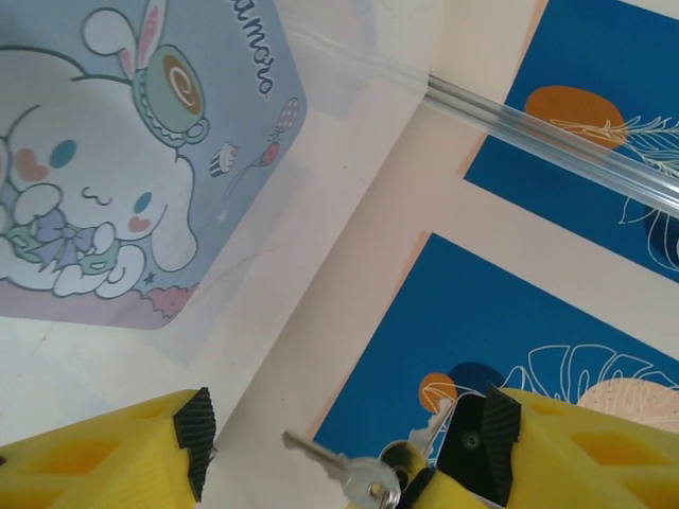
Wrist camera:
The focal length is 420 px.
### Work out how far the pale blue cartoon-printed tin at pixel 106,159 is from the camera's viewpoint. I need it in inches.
4.6 in

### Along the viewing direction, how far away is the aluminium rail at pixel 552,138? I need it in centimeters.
71.1 cm

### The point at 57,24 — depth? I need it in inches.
3.5 in

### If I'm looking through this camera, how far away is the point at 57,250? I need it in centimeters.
11.7 cm

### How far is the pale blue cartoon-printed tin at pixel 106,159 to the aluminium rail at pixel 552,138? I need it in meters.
0.753 m

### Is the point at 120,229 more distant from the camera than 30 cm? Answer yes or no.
No

